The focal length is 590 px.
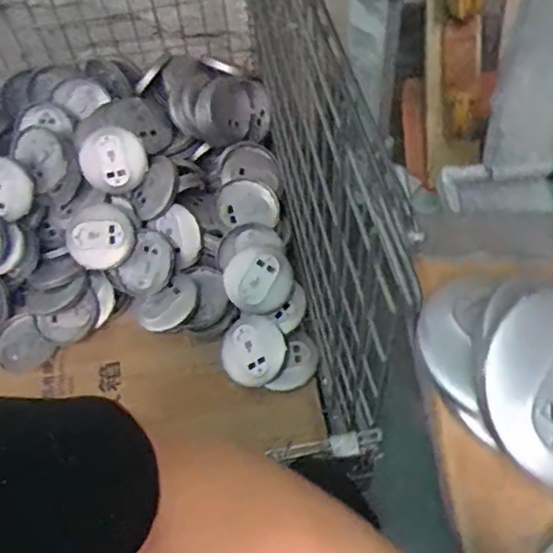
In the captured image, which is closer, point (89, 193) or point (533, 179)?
point (533, 179)

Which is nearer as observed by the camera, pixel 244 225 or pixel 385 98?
pixel 385 98

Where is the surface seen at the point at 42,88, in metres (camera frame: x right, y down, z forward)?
(-0.467, -0.376, 1.180)

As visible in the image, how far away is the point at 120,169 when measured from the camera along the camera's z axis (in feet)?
3.694

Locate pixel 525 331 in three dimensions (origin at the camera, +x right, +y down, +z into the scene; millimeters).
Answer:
(169, 37, 402)

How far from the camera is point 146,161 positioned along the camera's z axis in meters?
1.133

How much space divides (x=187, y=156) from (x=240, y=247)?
22.9 centimetres

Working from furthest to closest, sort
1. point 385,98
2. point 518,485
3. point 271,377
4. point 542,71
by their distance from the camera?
point 271,377
point 385,98
point 542,71
point 518,485

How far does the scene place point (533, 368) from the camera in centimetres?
39.8

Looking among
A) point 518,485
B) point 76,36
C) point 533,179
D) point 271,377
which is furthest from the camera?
point 76,36

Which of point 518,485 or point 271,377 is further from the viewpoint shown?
point 271,377

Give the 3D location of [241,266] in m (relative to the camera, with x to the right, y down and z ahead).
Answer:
(-0.066, -0.018, 1.119)

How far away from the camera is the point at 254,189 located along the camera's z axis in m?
1.136

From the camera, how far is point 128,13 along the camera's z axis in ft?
3.856

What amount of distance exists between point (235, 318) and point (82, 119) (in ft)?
1.620

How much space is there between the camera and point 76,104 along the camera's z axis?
1.123 metres

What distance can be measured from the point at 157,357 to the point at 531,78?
2.732 ft

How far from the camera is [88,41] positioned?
128.4cm

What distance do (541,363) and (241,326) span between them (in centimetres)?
75.5

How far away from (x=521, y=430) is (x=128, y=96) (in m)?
0.986

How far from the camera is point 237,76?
1.258 meters

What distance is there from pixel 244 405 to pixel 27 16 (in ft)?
2.776

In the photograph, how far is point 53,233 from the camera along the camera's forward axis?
1.150 meters
